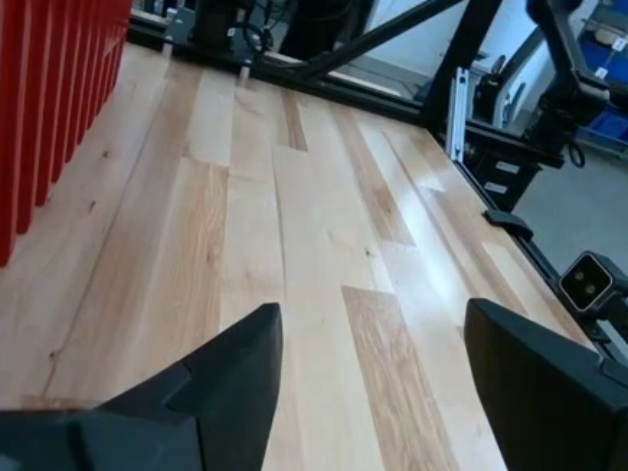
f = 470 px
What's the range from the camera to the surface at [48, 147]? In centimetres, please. 29.1 cm.
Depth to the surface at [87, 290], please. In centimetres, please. Close to 27.3 cm.
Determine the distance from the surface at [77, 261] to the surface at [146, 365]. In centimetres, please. Roughly 8.9 cm.
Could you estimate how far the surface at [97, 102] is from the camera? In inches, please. Somewhere near 16.6 in.
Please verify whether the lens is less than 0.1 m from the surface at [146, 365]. no
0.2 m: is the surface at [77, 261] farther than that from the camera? yes
